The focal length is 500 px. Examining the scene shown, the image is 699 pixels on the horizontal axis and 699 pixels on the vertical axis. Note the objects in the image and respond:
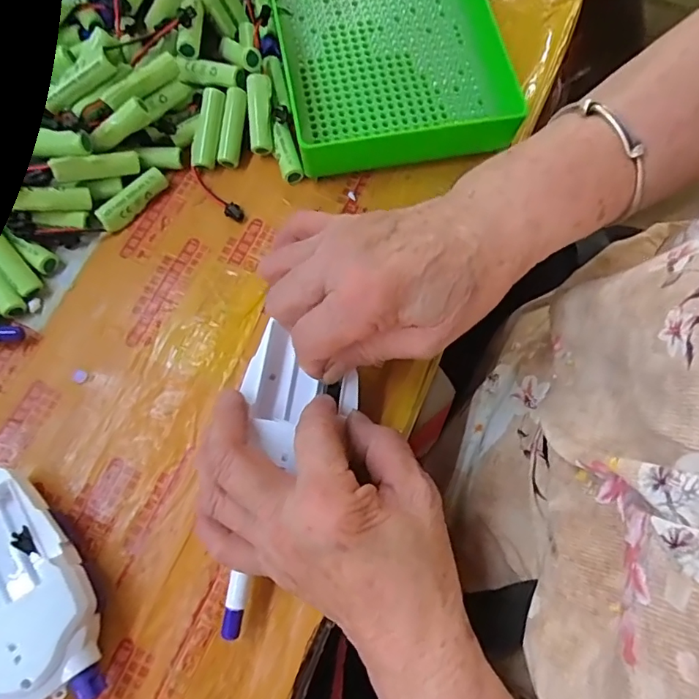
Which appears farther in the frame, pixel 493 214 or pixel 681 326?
pixel 493 214

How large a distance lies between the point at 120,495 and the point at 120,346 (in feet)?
0.290

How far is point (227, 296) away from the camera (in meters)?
0.317

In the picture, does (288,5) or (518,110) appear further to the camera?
(288,5)

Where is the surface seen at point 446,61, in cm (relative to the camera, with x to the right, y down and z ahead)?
(7.0, -20.9, 36.4)

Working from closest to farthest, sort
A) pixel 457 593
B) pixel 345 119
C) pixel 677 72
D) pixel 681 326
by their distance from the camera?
pixel 681 326
pixel 457 593
pixel 677 72
pixel 345 119

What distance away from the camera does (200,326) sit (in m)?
0.310

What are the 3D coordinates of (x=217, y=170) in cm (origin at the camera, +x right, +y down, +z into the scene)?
(-9.1, -12.2, 34.4)

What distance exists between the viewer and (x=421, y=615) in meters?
0.203

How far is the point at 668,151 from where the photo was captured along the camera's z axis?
0.235 m

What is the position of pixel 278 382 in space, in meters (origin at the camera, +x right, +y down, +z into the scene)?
(-0.041, 0.019, 0.287)

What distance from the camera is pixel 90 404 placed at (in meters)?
0.297

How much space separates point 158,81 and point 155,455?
23.4 cm

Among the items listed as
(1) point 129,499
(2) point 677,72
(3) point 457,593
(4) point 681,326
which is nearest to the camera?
(4) point 681,326

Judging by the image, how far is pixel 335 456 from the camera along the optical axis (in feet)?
0.722

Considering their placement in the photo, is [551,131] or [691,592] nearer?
[691,592]

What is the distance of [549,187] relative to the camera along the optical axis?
224mm

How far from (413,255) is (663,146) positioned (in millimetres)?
130

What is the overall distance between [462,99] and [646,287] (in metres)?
0.212

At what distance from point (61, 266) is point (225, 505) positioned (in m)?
0.202

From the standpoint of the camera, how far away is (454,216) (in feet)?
0.765

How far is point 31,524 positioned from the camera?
25.1 centimetres

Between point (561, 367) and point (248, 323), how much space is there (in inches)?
7.28
